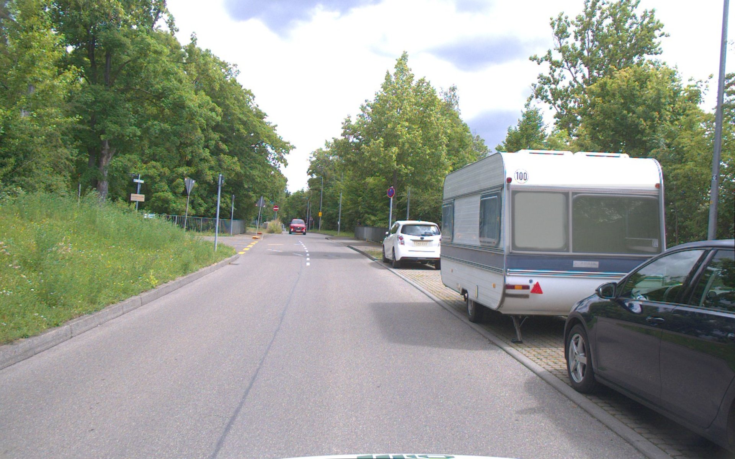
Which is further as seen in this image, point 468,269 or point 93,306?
point 468,269

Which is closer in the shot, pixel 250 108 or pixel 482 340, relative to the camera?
pixel 482 340

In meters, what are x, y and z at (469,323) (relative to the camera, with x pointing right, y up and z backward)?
(1.54, -1.50, -9.93)

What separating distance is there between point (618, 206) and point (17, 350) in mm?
7283

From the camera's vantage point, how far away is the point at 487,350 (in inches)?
307

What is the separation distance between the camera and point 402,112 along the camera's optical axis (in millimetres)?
26763

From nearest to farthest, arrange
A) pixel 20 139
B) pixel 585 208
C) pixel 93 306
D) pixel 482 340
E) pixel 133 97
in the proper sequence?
pixel 585 208 < pixel 482 340 < pixel 93 306 < pixel 20 139 < pixel 133 97

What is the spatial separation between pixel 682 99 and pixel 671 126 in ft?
2.01

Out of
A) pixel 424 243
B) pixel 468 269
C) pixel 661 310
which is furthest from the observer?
pixel 424 243

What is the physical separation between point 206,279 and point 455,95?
39089 millimetres

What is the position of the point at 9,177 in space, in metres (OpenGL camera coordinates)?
(-10.26, 1.29, -17.43)

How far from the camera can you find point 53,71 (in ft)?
59.3

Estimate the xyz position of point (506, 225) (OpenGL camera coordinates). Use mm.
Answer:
(1716, 11, -7996)

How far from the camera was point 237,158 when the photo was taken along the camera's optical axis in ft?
146

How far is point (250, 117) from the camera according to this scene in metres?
47.5

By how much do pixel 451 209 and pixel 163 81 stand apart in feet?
62.2

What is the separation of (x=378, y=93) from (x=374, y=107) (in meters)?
0.95

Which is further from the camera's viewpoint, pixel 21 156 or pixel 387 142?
pixel 387 142

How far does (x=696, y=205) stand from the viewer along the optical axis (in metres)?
12.2

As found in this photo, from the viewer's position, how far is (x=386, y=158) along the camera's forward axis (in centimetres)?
2681

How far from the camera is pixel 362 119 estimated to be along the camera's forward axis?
28187 millimetres

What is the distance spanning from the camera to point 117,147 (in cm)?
2533

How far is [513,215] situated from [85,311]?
6077 millimetres
